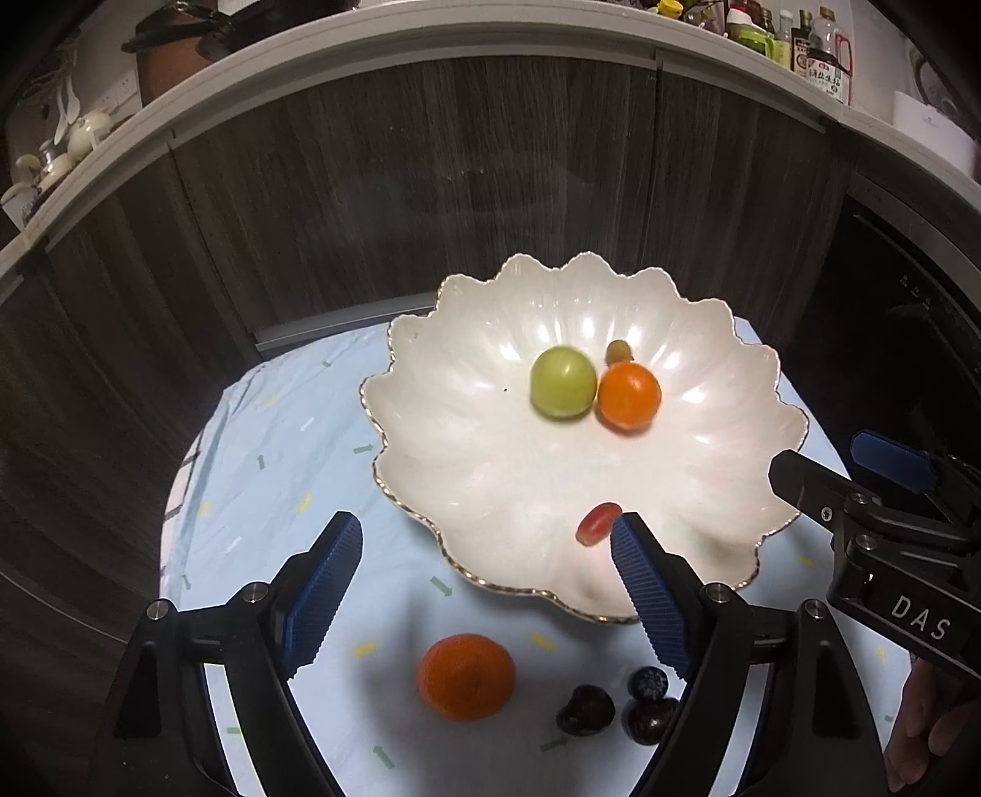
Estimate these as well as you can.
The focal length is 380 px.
Question: How wide is the green round fruit at (563,374), so I know how far to open the claw? (in centimeters)
Answer: 5cm

Question: What's the z-distance of the light blue patterned cloth at (291,444) from the camera? (in centimeters)
Answer: 27cm

Question: So how far away from us is the green round fruit at (563,374) in this picture? (in centimeters)
Answer: 24cm

Question: Work out whether the orange at (465,676) or the white bowl at (498,480) is the more distant one.
Answer: the white bowl

